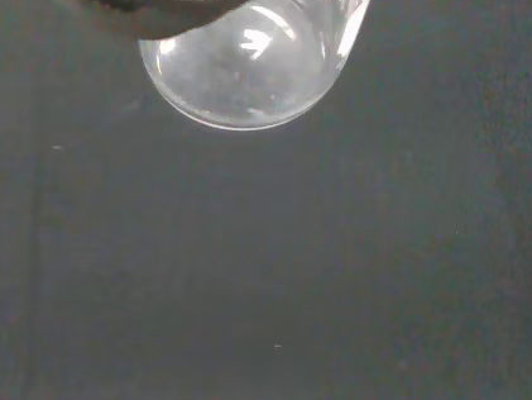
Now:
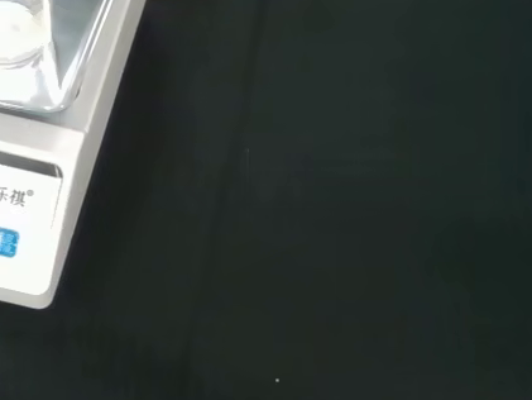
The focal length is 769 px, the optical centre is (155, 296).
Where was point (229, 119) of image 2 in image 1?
[26, 112]
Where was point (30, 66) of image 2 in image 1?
out of view
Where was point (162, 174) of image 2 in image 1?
out of view
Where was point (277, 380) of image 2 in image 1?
out of view
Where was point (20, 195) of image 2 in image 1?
out of view
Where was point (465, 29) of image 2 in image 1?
out of view
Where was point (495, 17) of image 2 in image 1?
out of view
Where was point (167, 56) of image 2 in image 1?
out of view
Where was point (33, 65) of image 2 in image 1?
out of view
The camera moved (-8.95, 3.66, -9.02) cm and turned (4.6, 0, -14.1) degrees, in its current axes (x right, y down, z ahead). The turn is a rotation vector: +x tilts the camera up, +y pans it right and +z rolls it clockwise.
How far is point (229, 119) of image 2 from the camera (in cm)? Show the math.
Same point in image 1: (26, 112)
Lens distortion: small
With the camera's turn undone = (26, 112) rotated by (-4.6, 0, 14.1) degrees = (69, 150)
Parallax in x = 69 - 229 = -160 px
Pixels from centre = 69 - 155 = -86 px
Depth = (focal length * move right - pixels from centre * move ahead) / parallax = (769 * (-8.95) - (-86) * (-9.02)) / (-160) = (-6882.55 - 775.72) / (-160) = -7658.27 / (-160) = 47.9 cm
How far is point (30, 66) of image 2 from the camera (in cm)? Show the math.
Same point in image 1: out of view, so can't triangulate
Depth ≈ 39.4 cm
